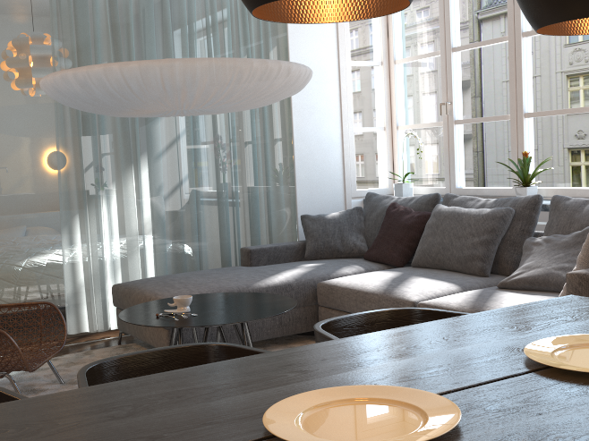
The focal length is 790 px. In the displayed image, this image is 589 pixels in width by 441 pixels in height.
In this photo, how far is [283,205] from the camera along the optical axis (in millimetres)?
6060

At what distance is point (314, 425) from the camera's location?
4.66 feet

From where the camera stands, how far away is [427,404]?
1.47m

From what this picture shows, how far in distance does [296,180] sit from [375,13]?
464cm

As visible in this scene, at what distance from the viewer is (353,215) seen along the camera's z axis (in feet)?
18.9

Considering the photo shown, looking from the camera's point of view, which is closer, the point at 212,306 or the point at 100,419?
the point at 100,419

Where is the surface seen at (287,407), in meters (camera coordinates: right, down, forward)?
(-0.01, 0.35, 1.49)

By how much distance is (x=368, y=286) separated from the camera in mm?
4485

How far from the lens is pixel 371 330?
2468 millimetres

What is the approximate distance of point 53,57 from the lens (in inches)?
203

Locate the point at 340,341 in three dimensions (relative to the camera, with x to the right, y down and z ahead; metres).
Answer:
(0.12, 0.32, 2.07)

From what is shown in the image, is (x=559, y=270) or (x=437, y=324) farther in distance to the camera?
(x=559, y=270)

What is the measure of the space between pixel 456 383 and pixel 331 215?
4164mm

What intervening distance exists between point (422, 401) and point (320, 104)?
486cm

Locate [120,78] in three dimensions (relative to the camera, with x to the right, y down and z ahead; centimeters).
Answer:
(-81, -66, 369)

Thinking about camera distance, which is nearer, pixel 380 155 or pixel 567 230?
pixel 567 230

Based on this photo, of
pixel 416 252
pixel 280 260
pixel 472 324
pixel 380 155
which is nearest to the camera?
pixel 472 324

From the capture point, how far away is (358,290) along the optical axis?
177 inches

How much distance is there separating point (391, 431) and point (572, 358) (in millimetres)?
617

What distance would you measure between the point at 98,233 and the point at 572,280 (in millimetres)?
3275

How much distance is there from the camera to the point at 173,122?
558 cm

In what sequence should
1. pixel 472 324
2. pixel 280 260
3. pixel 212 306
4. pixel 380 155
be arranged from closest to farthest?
pixel 472 324 → pixel 212 306 → pixel 280 260 → pixel 380 155

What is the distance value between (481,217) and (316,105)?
78.5 inches
